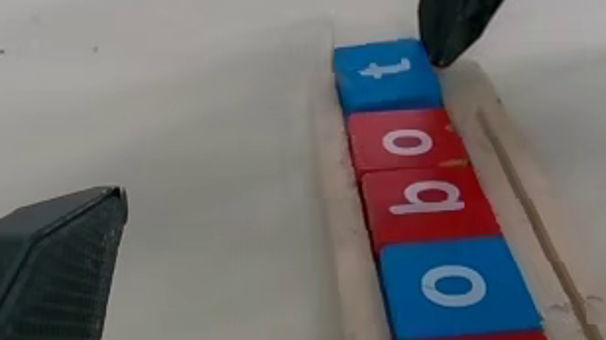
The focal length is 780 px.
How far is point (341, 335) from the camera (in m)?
0.193
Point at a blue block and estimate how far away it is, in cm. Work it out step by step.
Position in the image: (459, 285)
Edge pixels: (387, 296), (524, 281)
Span in the image = sqrt((524 - 387)^2 + (296 - 281)^2) = 138 px
Actual span: about 3.3 cm
Depth = focal length * actual span / span in the image = 780 * 3.3 / 138 = 18.7 cm
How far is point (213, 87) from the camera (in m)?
0.296
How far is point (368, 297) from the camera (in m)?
0.193
